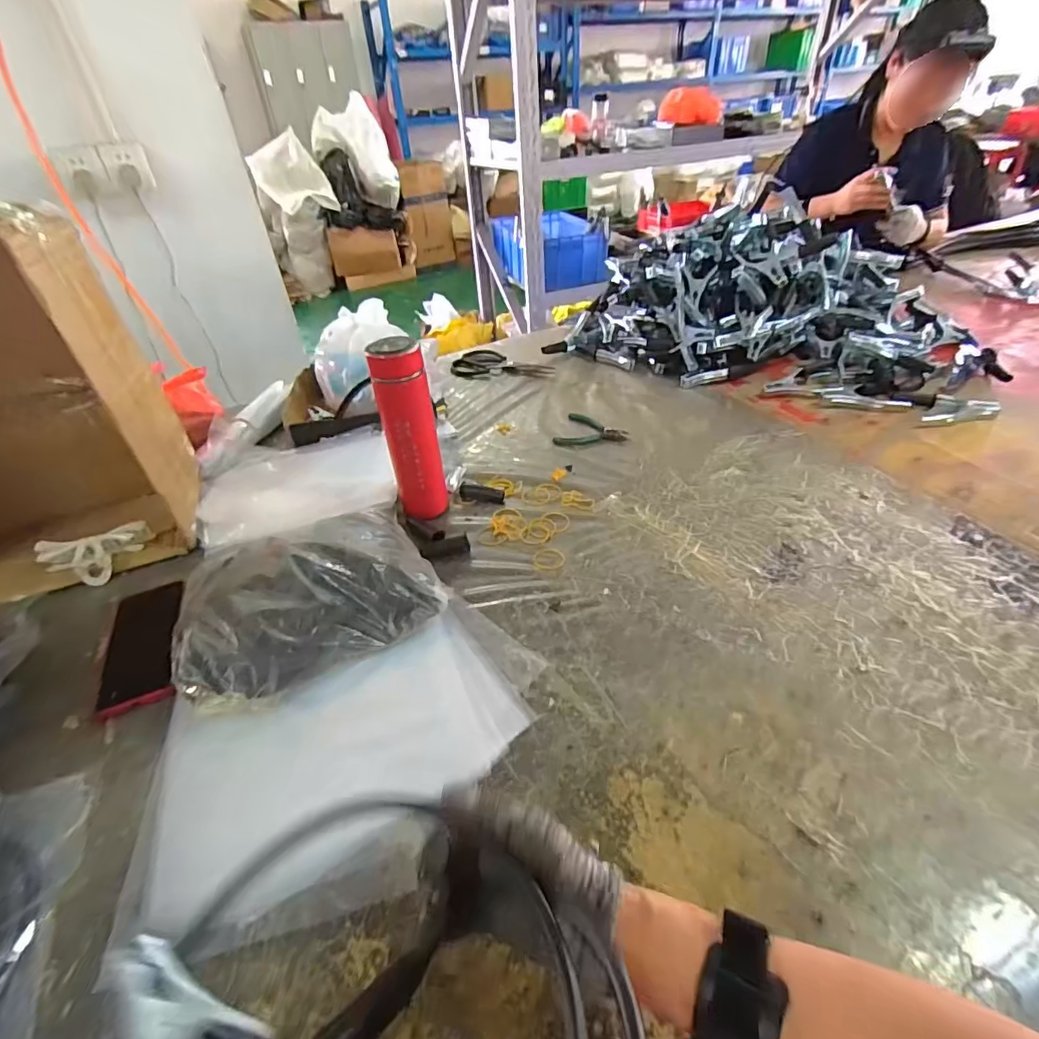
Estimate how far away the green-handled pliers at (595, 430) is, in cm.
86.1
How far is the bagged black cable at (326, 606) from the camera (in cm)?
56.7
